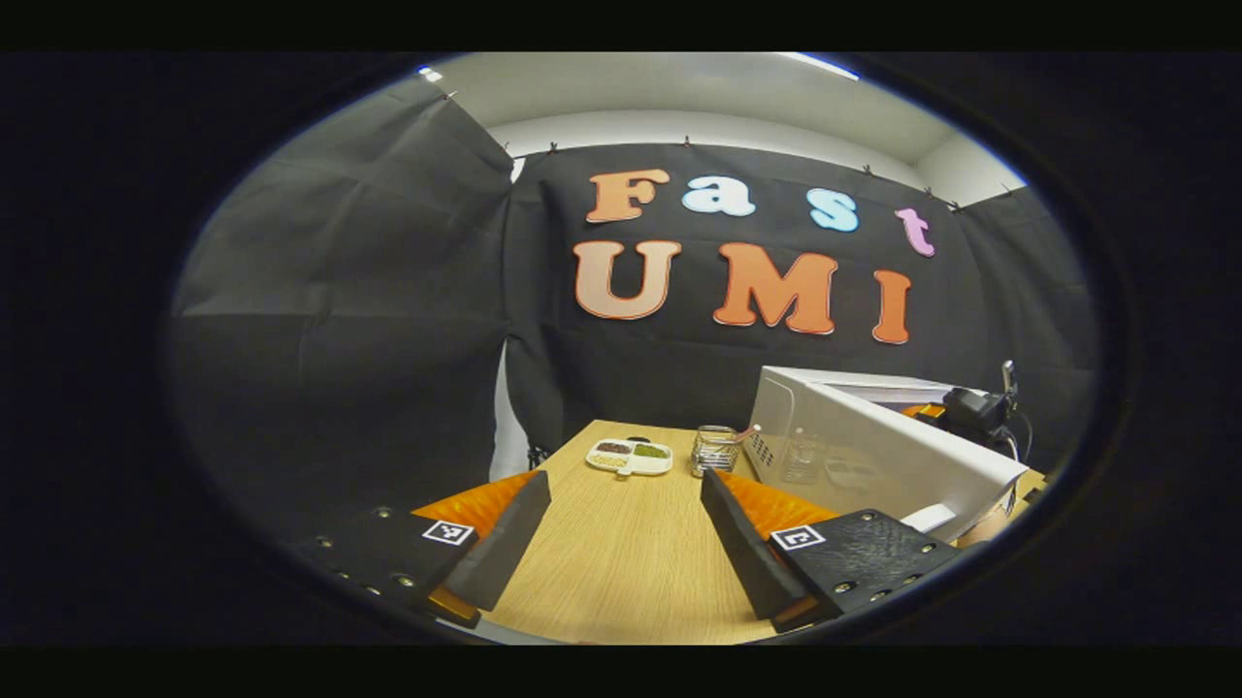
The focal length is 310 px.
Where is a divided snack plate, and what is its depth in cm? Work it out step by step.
Pixel: (614, 454)
Endpoints: (587, 453), (670, 463)
Size in pixels = sqrt((670 - 587)^2 + (463 - 453)^2) = 84 px
True size: about 17.0 cm
Depth = focal length * true size / size in pixels = 310 * 17.0 / 84 = 62.7 cm
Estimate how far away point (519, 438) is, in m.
1.109
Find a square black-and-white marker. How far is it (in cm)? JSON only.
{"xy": [446, 531], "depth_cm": 7.1}
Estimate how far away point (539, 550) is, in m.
0.293
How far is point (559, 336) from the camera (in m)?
0.971
